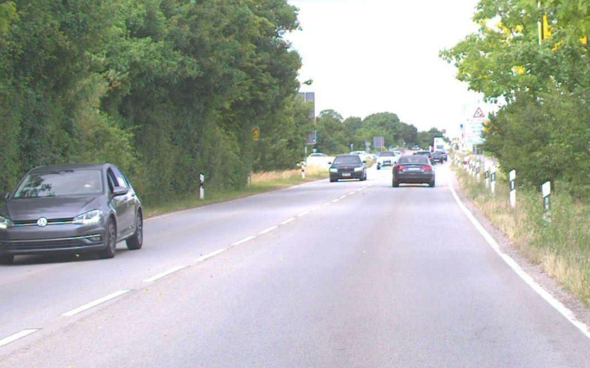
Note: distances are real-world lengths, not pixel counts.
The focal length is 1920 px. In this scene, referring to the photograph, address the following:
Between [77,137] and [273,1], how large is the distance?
27051 millimetres

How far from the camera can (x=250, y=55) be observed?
66.2 meters

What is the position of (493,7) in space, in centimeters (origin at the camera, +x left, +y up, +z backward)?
(-596, 527, -5733)

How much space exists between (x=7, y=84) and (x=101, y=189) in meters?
5.42

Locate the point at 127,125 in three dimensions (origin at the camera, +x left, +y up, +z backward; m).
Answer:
(4.31, 1.50, -49.75)

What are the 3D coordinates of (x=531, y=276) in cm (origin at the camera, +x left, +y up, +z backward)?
(-274, -106, -2221)

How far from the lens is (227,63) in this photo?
200ft

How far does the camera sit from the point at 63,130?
42.3 meters

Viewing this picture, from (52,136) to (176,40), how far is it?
476 inches

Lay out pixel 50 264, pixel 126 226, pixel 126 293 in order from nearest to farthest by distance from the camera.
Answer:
pixel 126 293 < pixel 50 264 < pixel 126 226

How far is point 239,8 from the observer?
60.5m

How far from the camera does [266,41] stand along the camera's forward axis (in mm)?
68813

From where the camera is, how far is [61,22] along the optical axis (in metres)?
34.9

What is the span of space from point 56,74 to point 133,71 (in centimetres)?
431

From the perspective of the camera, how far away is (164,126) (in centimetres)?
5775

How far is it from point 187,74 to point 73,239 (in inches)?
1076

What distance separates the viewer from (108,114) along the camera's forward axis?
4914 cm

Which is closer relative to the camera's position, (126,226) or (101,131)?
(126,226)

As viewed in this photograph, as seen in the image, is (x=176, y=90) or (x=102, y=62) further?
(x=176, y=90)

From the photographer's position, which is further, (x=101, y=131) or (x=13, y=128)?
(x=101, y=131)

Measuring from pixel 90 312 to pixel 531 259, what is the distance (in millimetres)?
9628

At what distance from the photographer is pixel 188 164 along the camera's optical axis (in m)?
62.9

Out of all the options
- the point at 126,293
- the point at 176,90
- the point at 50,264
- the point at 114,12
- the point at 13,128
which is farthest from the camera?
the point at 176,90
